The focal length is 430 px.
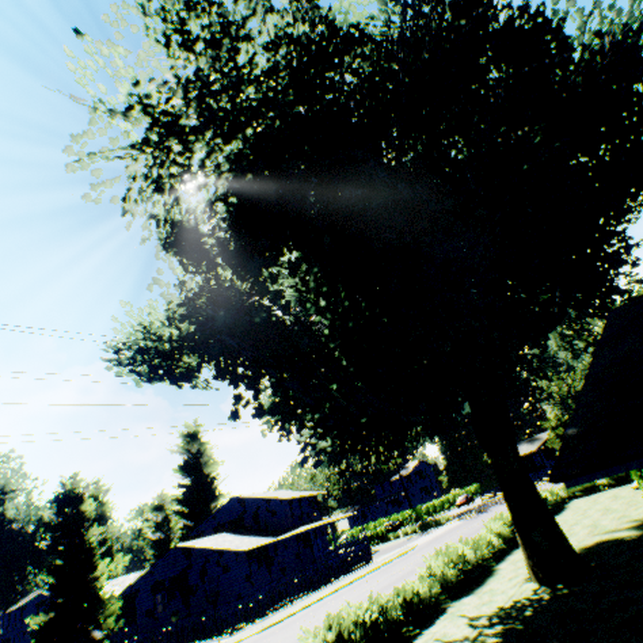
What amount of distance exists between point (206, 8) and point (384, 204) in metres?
8.26

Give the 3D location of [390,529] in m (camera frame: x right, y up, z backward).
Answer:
(11.34, -32.90, -69.86)

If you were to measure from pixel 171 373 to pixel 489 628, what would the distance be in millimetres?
12558

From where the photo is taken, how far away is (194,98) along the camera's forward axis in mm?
12096

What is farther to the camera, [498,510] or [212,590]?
[212,590]

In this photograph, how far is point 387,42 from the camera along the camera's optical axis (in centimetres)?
1505

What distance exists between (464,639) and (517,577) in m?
5.54

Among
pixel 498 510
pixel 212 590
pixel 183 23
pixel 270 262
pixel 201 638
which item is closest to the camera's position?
pixel 270 262

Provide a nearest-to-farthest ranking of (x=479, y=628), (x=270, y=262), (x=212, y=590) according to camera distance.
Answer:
(x=270, y=262) → (x=479, y=628) → (x=212, y=590)

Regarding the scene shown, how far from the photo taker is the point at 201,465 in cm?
7106

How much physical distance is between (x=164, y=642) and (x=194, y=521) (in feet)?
125

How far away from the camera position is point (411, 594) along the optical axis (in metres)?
16.1

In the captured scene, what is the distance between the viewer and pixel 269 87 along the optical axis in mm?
14221

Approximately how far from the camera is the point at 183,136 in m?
12.4

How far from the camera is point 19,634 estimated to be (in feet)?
248

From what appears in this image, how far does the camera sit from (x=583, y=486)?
31.3m

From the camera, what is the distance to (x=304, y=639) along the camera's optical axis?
42.1 feet

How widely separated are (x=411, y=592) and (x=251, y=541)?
28963 millimetres

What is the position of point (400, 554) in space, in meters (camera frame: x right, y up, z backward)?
(6.88, -19.37, -36.79)

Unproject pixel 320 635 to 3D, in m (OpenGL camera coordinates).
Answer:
(0.08, -8.83, -12.77)

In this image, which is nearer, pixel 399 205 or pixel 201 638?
pixel 399 205

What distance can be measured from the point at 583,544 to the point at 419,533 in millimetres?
36512

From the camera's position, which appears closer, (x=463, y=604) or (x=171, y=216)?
(x=171, y=216)
